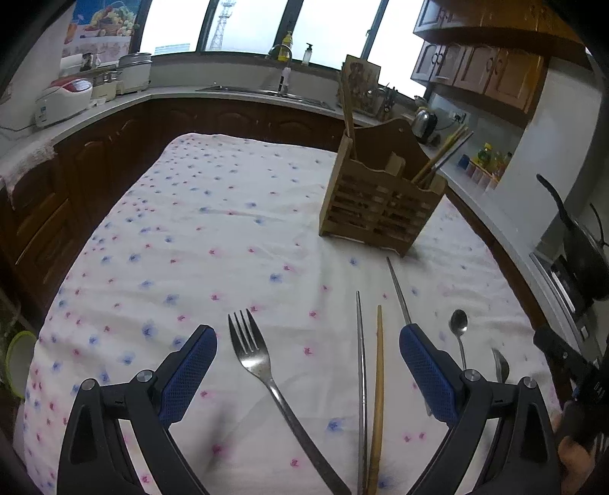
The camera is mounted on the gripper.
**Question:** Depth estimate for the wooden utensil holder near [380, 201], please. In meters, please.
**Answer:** 0.294 m.

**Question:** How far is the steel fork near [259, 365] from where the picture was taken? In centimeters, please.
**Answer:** 18.3 cm.

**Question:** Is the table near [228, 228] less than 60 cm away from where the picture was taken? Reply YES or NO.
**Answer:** YES.

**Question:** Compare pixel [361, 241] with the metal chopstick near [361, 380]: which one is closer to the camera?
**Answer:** The metal chopstick near [361, 380].

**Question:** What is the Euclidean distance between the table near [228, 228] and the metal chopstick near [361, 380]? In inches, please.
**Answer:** 9.5 in.

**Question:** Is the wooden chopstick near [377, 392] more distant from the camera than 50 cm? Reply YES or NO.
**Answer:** NO.

